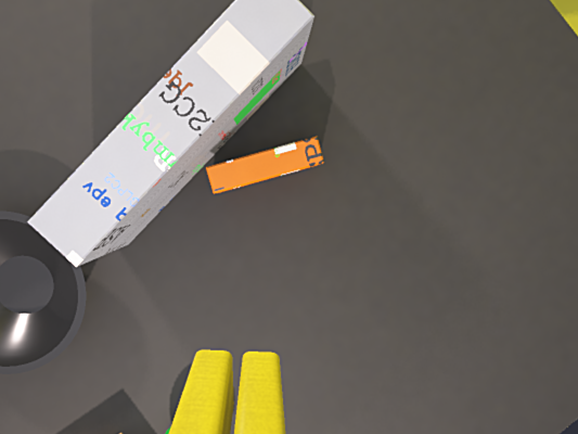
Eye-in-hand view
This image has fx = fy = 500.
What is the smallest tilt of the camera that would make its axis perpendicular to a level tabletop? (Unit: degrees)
~4 deg
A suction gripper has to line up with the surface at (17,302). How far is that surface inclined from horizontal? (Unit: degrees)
~0 deg
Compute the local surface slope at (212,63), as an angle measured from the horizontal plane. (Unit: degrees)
~0 deg
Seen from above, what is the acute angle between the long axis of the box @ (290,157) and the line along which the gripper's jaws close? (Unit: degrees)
~17 deg
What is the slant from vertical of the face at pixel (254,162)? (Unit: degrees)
~89 deg
